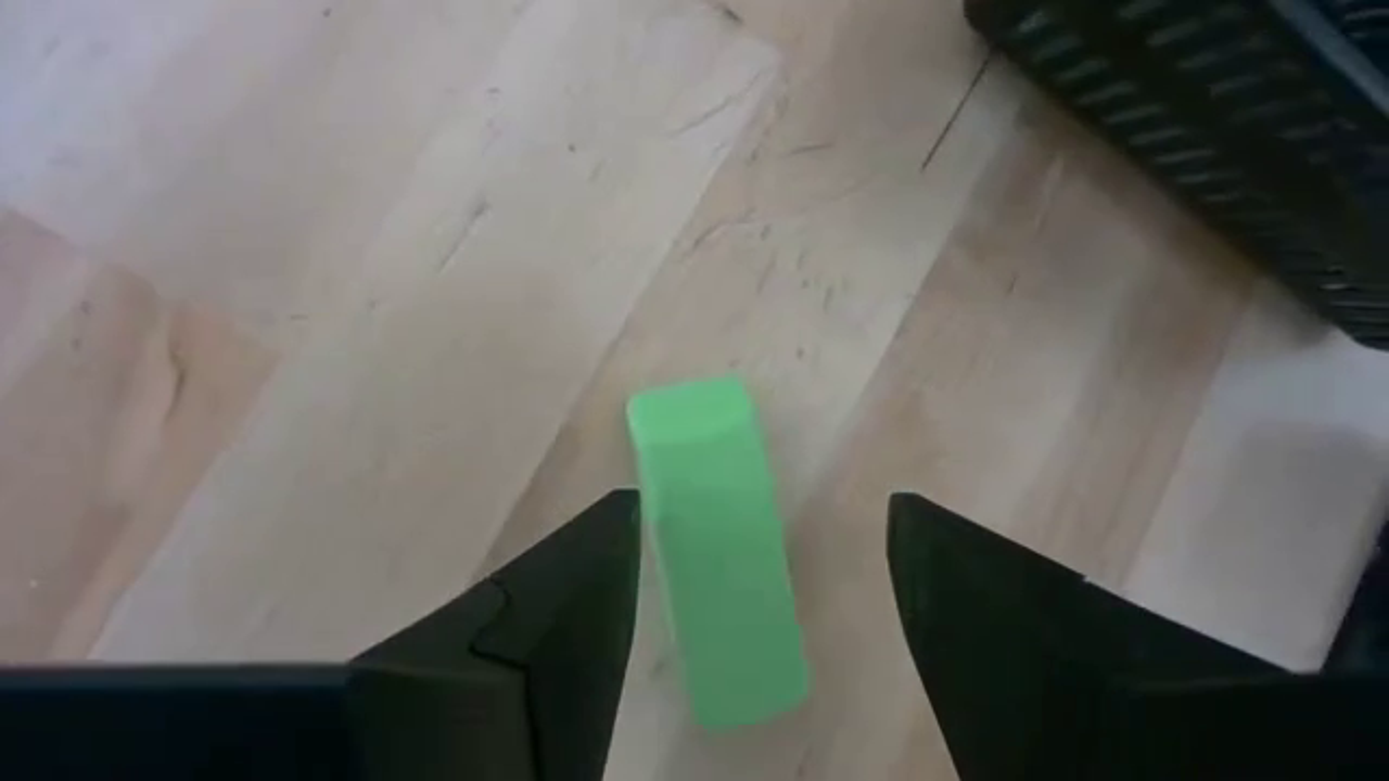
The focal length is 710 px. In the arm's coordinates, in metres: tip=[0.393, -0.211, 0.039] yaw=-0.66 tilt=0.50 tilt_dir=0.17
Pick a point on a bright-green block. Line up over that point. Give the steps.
Bright-green block: pixel (710, 513)
Going straight down, the gripper lands at: (731, 507)
Gap right in the image ~ -0.003 m
Gap up in the image ~ -0.001 m
Image right, in the arm's axes = (cos(yaw), sin(yaw)) = (cos(-0.66), sin(-0.66)) = (0.790, -0.613)
Image up, in the arm's axes = (-sin(yaw), cos(yaw)) = (0.613, 0.790)
Move = gap right * image right + gap up * image up = -0.003 * (0.790, -0.613) + (-0.001) * (0.613, 0.790) = (-0.003, 0.001) m
Goal = tip + move = (0.393, -0.211) + (-0.003, 0.001) = (0.390, -0.210) m
Distance to move = sqrt((-0.003)**2 + 0.001**2) = 0.003 m
Lined up before the move (within 0.02 m)? 0.003 < 0.02, so yes
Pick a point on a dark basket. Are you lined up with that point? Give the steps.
Dark basket: pixel (1231, 87)
Going straight down, the gripper lands at: (731, 507)
Gap right in the image ~ 0.074 m
Gap up in the image ~ 0.070 m
Image right, in the arm's axes = (cos(yaw), sin(yaw)) = (cos(-0.66), sin(-0.66)) = (0.790, -0.613)
Image up, in the arm's axes = (-sin(yaw), cos(yaw)) = (0.613, 0.790)
Move = gap right * image right + gap up * image up = 0.074 * (0.790, -0.613) + 0.070 * (0.613, 0.790) = (0.101, 0.010) m
Goal = tip + move = (0.393, -0.211) + (0.101, 0.010) = (0.494, -0.201) m
Distance to move = sqrt(0.101**2 + 0.010**2) = 0.101 m
Lined up (within 0.02 m)? 0.101 >= 0.02, so no
